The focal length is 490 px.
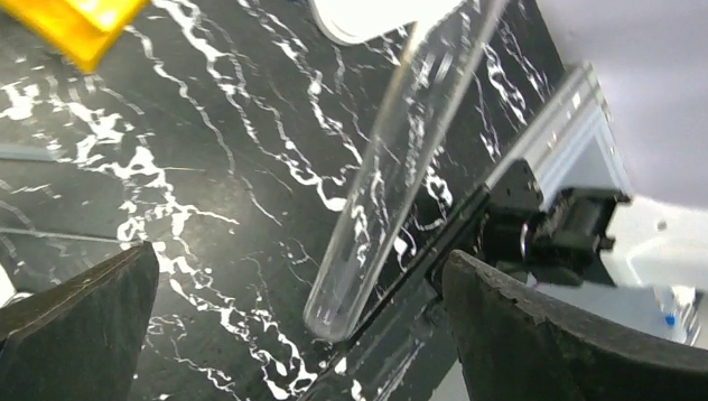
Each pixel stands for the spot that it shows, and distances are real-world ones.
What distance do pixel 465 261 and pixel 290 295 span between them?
0.977 feet

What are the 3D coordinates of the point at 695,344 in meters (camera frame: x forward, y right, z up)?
(0.934, 0.612, -0.260)

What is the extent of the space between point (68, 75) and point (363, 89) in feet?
0.815

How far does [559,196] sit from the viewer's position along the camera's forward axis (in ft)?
1.567

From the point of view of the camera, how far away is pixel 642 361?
68 mm

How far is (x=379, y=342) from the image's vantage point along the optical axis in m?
0.473

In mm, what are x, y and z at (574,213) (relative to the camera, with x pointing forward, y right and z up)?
(457, 197, -12)

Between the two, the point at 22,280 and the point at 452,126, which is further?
the point at 452,126

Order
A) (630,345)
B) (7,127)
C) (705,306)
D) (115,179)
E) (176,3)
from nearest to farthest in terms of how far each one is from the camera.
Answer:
(630,345) < (7,127) < (115,179) < (176,3) < (705,306)

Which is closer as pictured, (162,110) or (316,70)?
(162,110)

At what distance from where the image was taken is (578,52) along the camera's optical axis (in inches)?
25.90

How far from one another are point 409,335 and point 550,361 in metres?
0.424

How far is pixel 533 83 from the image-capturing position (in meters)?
0.610

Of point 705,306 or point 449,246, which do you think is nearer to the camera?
point 449,246

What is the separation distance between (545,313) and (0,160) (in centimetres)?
31.9

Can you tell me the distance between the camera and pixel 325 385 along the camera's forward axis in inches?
17.18

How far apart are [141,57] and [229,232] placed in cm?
14.5

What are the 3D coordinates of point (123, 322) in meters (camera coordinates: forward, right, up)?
(0.118, -0.059, -0.031)

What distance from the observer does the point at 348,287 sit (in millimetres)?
448

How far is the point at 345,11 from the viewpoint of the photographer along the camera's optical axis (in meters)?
0.421

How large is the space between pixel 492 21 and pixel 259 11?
0.294m

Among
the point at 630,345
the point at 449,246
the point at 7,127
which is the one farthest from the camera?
the point at 449,246

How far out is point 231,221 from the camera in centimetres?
37.6
